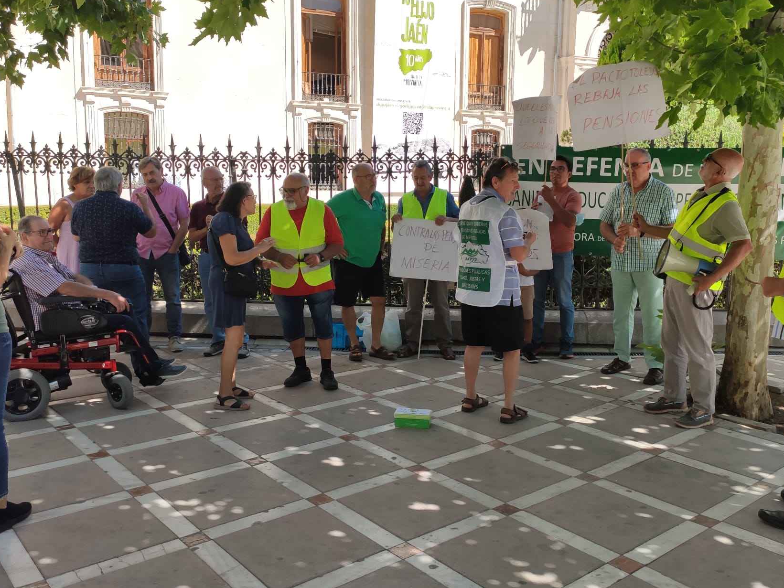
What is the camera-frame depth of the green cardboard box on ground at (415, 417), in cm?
515.6
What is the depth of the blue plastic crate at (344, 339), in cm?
771.5
